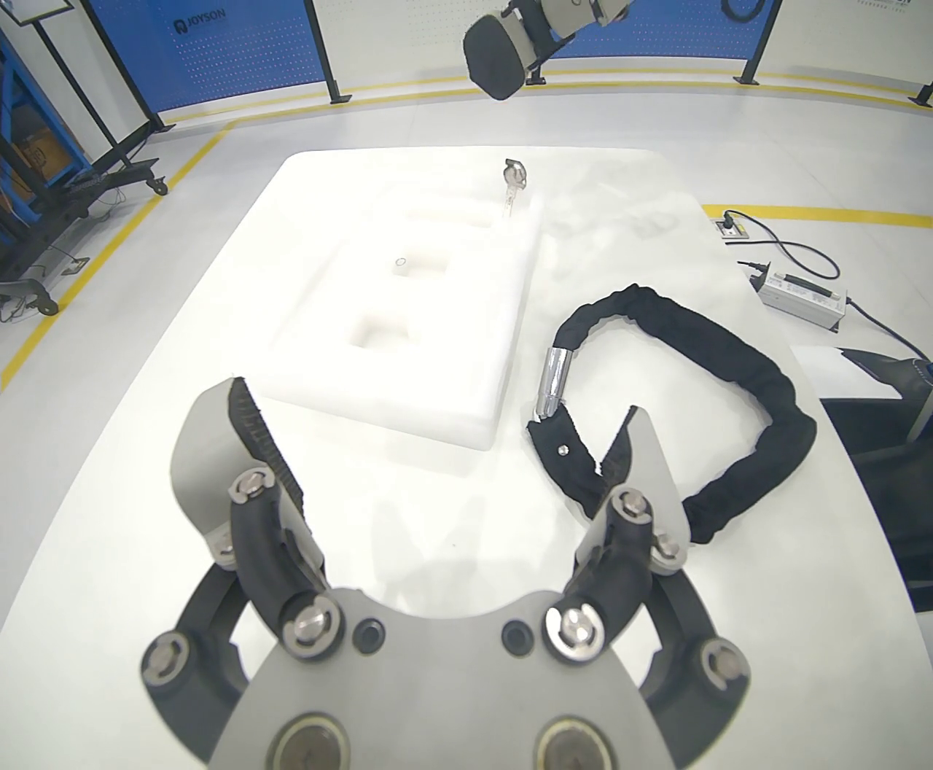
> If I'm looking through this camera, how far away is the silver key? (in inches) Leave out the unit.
14.4
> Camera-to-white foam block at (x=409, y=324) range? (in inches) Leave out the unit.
11.2
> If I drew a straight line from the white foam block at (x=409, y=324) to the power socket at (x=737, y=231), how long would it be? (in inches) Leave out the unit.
67.1
